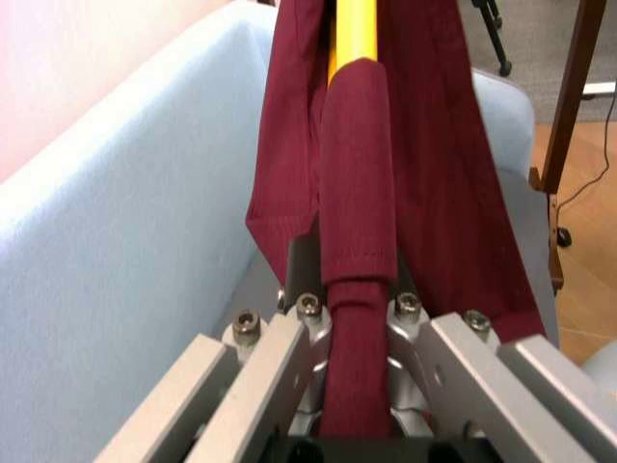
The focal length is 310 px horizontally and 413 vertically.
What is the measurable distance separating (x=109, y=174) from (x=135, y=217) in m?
0.07

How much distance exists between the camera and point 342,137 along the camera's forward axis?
4.38 inches

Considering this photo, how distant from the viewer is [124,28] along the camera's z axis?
63.1 centimetres

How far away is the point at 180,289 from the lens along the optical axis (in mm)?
607

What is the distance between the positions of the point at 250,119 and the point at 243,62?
0.10m

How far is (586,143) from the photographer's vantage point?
114.0cm

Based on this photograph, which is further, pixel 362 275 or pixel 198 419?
pixel 362 275

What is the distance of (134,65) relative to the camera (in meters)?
0.66

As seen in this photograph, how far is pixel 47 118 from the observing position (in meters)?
0.53

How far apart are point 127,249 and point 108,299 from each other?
66mm

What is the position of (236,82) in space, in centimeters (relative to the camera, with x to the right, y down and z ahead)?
(-15.2, -25.4, 69.9)

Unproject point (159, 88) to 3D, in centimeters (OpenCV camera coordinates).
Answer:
(-26.1, -19.6, 56.0)

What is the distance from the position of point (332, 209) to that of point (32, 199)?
493 millimetres

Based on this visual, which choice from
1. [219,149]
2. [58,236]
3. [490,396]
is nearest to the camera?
[490,396]

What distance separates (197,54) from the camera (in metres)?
0.62

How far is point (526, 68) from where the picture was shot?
1613 mm

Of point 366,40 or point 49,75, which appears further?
point 49,75
